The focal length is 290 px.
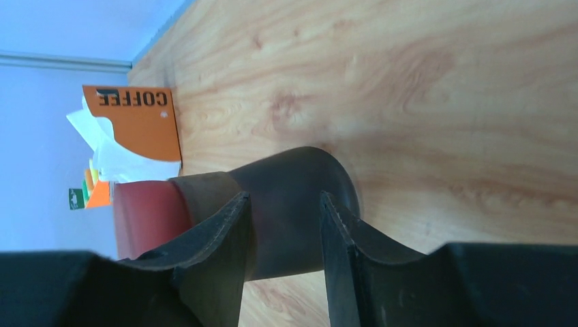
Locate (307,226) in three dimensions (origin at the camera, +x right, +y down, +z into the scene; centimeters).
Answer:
(1.3, 3.9, 17.6)

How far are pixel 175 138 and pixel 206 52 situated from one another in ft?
0.59

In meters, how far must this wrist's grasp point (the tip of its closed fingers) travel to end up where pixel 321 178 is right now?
0.05

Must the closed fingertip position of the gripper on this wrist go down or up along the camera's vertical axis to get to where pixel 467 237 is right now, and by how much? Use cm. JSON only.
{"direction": "down", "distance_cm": 1.8}

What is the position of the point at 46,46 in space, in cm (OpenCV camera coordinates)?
(-54.6, -26.3, 66.1)

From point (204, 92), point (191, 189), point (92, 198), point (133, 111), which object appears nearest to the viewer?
point (191, 189)

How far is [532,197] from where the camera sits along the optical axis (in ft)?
0.38

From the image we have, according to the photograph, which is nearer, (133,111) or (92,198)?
(133,111)

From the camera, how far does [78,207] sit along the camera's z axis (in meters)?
0.52

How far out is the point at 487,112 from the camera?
0.13 m

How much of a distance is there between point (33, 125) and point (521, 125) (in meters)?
0.98

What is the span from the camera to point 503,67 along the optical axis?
0.12 meters

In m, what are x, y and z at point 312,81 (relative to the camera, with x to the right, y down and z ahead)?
(0.019, -0.059, 0.213)

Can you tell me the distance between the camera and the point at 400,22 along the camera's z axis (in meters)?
0.15

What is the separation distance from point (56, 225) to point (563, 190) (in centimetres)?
101.4

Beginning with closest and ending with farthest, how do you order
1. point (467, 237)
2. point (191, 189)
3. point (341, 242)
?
1. point (341, 242)
2. point (467, 237)
3. point (191, 189)

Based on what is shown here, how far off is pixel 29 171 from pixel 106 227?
0.793 feet

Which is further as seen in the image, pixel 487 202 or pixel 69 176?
pixel 69 176

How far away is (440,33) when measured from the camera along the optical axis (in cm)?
13.9

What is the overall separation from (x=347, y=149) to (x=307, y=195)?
4.2cm

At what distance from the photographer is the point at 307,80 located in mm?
219

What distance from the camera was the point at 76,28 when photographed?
0.55 m

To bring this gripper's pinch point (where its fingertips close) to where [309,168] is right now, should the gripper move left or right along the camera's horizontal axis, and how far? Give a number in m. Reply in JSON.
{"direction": "right", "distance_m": 0.021}

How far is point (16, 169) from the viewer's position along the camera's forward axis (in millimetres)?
733

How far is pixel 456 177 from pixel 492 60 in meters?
0.05

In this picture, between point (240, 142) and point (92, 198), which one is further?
point (92, 198)

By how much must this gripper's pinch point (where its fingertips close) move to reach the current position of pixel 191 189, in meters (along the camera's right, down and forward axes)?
(-0.046, -0.003, 0.013)
